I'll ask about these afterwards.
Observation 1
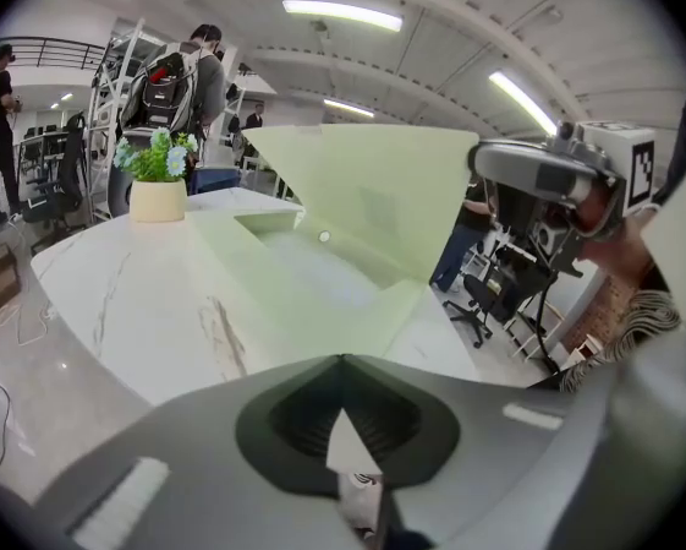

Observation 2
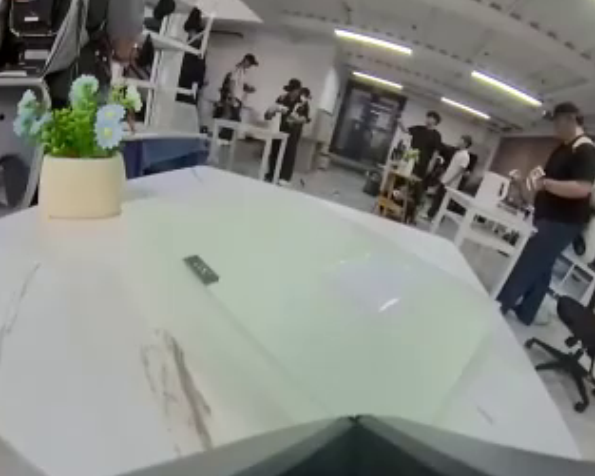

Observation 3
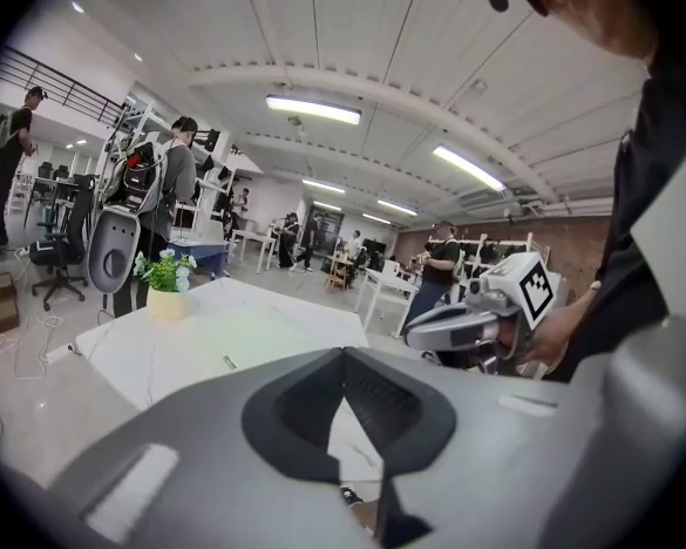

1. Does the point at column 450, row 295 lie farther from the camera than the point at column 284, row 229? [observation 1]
yes
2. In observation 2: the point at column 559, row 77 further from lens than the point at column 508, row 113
no
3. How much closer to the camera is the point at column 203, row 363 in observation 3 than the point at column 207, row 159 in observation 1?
197 cm
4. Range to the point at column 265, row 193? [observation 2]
67 cm
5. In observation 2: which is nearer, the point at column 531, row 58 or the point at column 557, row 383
the point at column 557, row 383
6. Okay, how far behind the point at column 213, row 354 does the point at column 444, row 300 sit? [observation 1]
207 cm
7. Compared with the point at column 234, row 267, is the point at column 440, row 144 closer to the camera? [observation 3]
yes
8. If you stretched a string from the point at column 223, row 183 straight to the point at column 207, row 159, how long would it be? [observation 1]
152 cm
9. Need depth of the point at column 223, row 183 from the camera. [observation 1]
158 cm
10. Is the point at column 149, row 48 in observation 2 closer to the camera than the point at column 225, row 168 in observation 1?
no
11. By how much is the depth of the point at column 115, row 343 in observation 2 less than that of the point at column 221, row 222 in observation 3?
250 cm
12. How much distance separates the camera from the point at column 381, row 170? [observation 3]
335 cm
